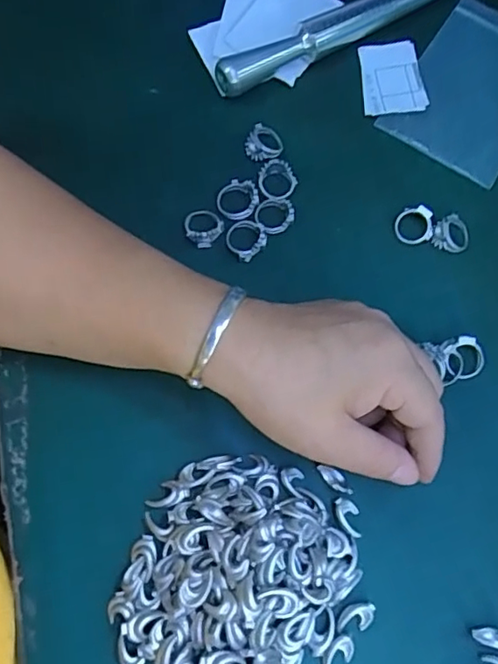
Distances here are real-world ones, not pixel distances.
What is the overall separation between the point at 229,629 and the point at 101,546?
2.82 inches

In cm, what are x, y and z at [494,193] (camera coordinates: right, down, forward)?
(14.5, -8.2, 33.7)

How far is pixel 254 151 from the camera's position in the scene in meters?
0.335

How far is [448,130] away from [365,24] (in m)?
0.085

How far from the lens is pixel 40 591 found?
0.871 ft

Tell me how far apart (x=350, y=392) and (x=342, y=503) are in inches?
2.85

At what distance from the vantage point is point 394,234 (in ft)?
1.071

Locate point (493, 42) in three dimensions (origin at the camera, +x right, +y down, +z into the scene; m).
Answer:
(0.157, -0.186, 0.364)

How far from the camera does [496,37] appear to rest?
0.365 metres

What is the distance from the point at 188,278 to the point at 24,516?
141 millimetres

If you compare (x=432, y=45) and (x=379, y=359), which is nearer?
(x=379, y=359)

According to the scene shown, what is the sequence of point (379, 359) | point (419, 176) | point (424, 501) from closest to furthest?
point (379, 359), point (424, 501), point (419, 176)

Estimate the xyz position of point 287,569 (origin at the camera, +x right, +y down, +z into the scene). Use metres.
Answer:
(0.017, 0.107, 0.256)

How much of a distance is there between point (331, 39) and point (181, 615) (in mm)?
331

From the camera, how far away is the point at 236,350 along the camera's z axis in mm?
239

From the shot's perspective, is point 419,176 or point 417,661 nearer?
point 417,661

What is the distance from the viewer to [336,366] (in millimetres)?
236

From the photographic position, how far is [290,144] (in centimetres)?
34.3

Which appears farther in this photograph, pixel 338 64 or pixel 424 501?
pixel 338 64

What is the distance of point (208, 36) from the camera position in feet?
1.157

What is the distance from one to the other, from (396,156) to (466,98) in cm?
6.0

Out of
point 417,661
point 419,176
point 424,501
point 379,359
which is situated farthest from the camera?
point 419,176

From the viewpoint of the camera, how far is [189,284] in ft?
0.830
